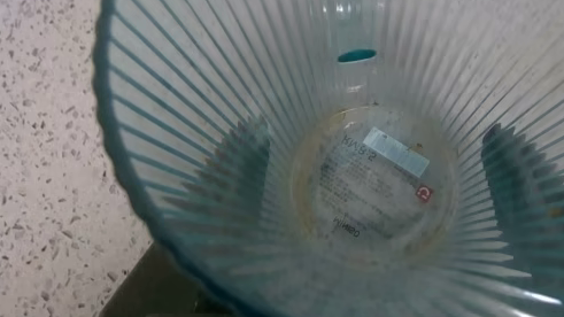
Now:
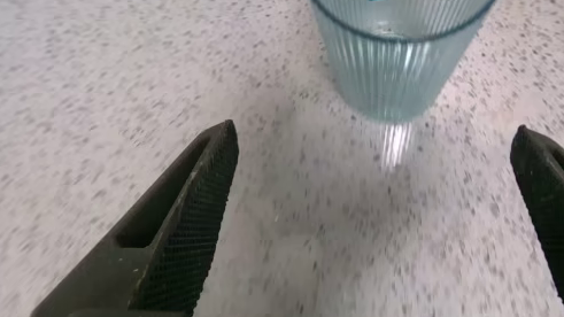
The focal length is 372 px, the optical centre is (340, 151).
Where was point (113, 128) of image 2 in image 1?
out of view
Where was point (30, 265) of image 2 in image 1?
out of view
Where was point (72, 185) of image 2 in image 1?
out of view
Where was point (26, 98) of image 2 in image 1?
out of view
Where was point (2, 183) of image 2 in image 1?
out of view
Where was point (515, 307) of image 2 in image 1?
out of view
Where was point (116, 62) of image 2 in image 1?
out of view
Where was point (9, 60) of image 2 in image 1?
out of view
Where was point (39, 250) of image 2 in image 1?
out of view
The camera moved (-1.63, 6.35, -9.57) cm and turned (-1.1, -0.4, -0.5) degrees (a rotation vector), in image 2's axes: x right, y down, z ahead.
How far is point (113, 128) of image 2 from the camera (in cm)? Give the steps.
In image 1: out of view, so can't triangulate
Depth by eye ≈ 25.8 cm
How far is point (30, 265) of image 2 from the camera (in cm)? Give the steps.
In image 1: out of view, so can't triangulate
Depth by eye ≈ 23.4 cm
